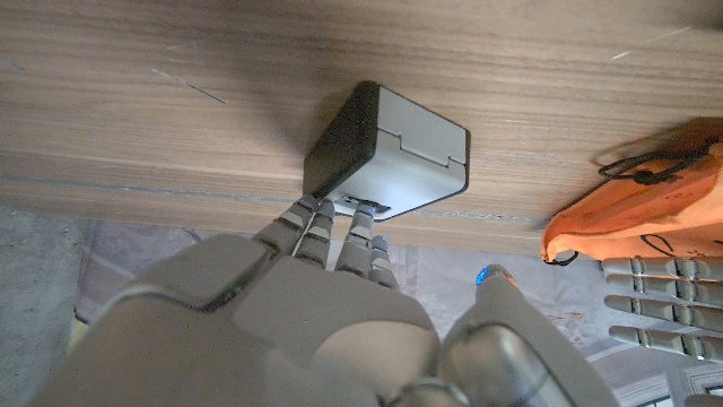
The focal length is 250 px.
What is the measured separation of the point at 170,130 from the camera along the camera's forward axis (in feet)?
0.662

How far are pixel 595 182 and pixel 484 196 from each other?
3.86 inches

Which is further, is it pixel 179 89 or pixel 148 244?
pixel 148 244

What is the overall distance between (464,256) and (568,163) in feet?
1.372

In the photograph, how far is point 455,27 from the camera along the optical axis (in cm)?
11.0

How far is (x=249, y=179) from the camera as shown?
28.5 centimetres

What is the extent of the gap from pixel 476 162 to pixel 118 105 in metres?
0.274

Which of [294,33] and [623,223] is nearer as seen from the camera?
[294,33]

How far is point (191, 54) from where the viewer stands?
13.2 cm

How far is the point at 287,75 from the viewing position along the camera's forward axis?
14.1 centimetres

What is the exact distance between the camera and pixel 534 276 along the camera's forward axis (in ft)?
2.060

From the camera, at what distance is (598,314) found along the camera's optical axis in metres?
0.623

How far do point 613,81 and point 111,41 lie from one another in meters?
0.261

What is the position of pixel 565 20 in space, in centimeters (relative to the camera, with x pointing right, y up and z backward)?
(8.4, 7.4, -10.5)

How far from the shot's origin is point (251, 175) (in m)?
0.276

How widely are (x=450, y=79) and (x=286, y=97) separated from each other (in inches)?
3.88

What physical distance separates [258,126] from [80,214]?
0.614 metres

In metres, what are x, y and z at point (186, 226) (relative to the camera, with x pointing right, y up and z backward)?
(-0.404, -0.030, -0.566)

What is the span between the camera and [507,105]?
0.152 m

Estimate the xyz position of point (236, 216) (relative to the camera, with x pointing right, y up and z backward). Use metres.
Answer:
(-0.230, -0.007, -0.447)

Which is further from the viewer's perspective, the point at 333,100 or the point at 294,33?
the point at 333,100

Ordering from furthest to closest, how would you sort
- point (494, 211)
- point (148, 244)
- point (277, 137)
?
point (148, 244) > point (494, 211) > point (277, 137)

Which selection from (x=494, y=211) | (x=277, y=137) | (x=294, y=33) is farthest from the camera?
(x=494, y=211)
